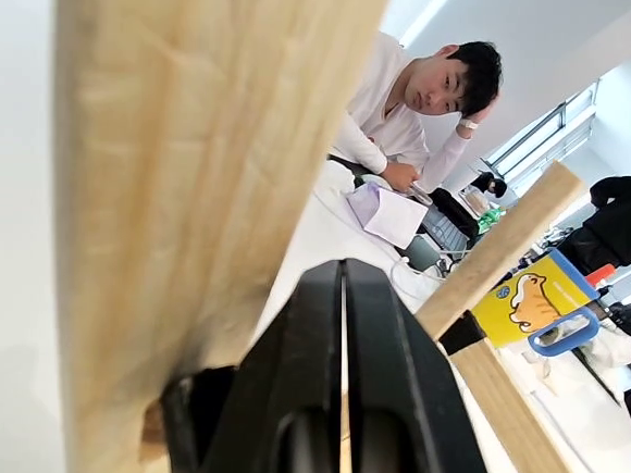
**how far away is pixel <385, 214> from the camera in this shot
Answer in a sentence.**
Relative to the camera, pixel <385, 214> sits at a depth of 59.0 cm.

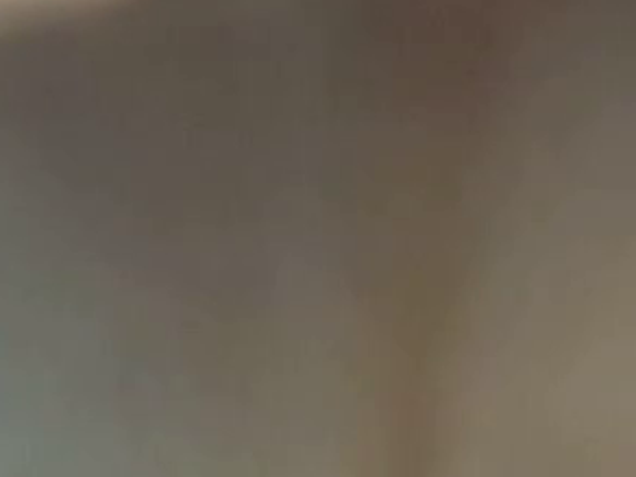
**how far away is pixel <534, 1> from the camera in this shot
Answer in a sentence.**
Relative to the camera, pixel <534, 1> sits at a depth of 6.8 cm.

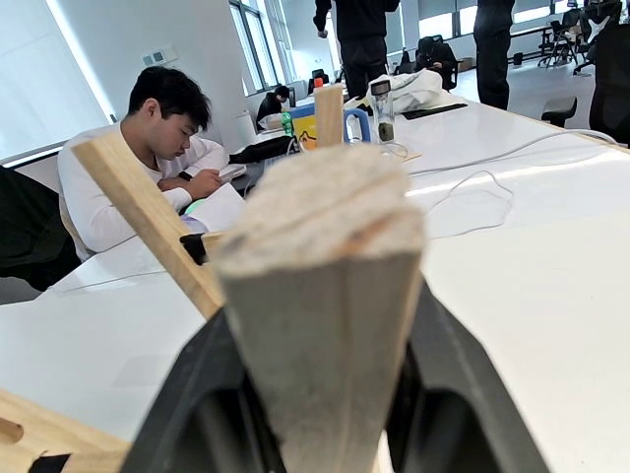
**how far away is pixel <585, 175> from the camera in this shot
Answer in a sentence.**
Relative to the camera, pixel <585, 175> sits at a depth of 49.9 cm.

